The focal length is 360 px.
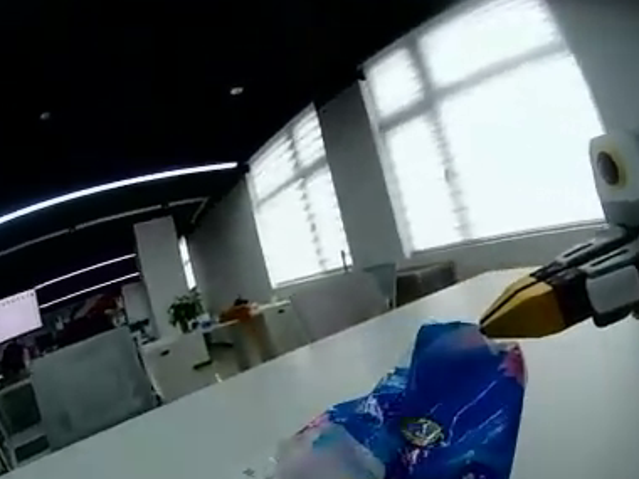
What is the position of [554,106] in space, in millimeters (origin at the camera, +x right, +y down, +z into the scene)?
(1353, -913, 1738)

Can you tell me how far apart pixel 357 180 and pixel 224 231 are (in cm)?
346.7

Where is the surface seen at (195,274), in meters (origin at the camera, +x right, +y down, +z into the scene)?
(-2.530, 0.613, 6.942)

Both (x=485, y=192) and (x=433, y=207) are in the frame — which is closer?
(x=485, y=192)

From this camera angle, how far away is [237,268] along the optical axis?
5.832m

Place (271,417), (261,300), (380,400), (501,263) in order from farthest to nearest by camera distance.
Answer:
(261,300) → (501,263) → (271,417) → (380,400)

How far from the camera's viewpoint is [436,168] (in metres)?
2.577

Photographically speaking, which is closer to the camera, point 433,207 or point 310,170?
point 433,207

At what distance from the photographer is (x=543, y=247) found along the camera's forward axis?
1.902 metres

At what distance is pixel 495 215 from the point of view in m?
2.211

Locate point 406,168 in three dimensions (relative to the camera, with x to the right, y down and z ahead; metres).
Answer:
(0.682, -0.595, 2.826)

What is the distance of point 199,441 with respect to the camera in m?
0.534

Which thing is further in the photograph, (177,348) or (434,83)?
(177,348)

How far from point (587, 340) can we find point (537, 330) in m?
0.476

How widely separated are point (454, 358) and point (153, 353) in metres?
3.082

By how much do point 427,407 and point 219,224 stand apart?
6.321 metres

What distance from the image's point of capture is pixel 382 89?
9.521 ft

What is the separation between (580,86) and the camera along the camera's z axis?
156.3 cm

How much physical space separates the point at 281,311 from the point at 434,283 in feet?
5.516

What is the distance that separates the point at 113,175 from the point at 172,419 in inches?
161.76

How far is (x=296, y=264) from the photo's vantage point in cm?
442.9

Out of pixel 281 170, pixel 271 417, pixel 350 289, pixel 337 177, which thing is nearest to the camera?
pixel 271 417

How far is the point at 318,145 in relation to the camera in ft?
12.259
